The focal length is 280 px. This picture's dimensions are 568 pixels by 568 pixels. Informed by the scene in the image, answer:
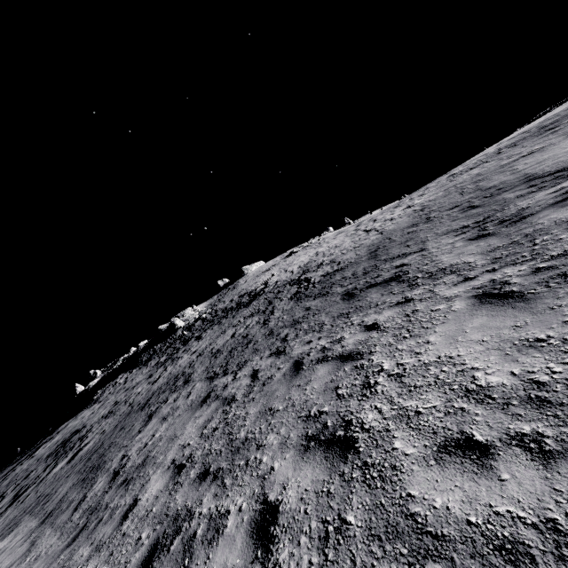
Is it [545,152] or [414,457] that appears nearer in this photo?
[414,457]

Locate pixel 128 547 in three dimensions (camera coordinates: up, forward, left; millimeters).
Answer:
(-3840, 4145, 2273)

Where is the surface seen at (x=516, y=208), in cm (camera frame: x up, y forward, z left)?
(207, 775, -634)

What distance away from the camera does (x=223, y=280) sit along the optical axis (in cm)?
6456

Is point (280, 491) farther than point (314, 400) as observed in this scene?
No

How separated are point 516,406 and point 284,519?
7.44 ft

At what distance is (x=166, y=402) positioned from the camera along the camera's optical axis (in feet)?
39.4

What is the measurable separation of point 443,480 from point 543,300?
8.69 ft

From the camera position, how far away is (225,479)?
4.05 m

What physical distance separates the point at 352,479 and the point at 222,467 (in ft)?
8.93

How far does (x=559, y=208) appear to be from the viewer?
5.85 meters

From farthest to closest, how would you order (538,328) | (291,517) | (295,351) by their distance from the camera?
(295,351) > (538,328) > (291,517)

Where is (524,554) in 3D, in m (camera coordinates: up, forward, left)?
(-1.37, 1.44, -1.21)

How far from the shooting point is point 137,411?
546 inches

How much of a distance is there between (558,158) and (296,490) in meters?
12.8

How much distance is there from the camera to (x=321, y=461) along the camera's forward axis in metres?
3.06

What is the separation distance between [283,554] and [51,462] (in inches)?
832

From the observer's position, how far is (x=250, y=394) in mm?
7000

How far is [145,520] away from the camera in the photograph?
457 centimetres

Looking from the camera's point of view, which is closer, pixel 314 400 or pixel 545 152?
pixel 314 400

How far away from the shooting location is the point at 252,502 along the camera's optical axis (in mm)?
3203

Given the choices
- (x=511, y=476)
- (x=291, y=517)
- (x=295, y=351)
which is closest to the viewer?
(x=511, y=476)

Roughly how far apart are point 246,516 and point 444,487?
2.16m
